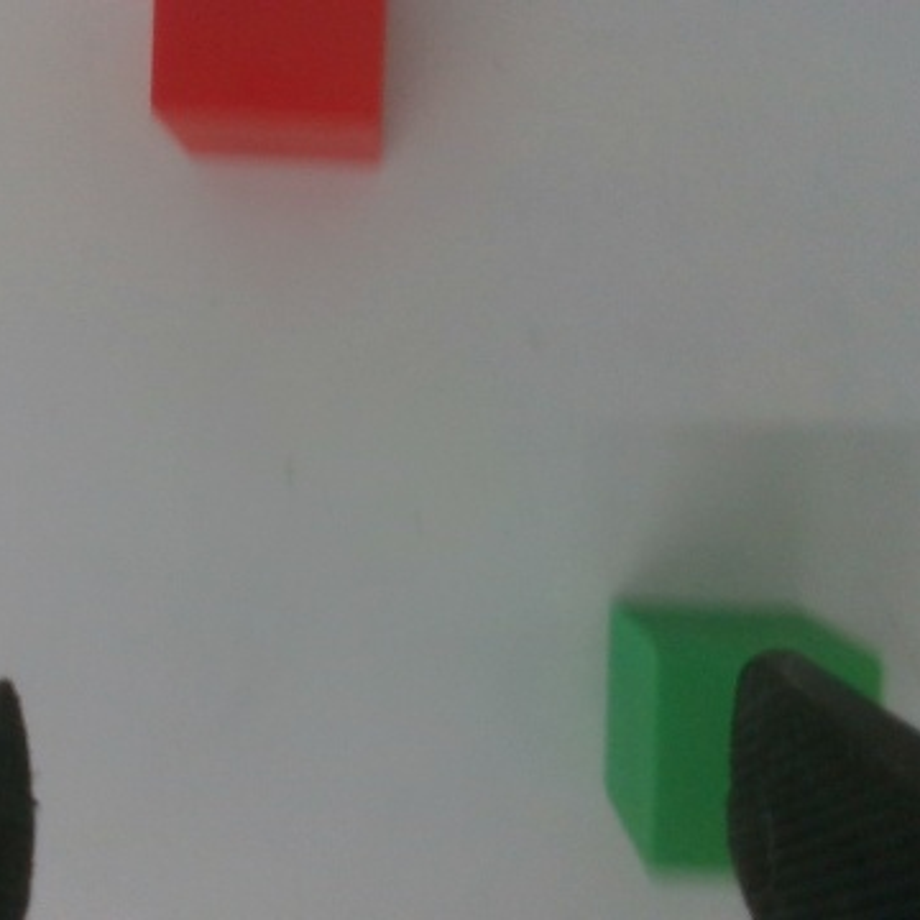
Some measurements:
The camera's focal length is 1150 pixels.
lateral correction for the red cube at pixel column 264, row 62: left
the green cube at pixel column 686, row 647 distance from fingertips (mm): 160
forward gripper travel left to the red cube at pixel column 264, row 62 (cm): 16.4
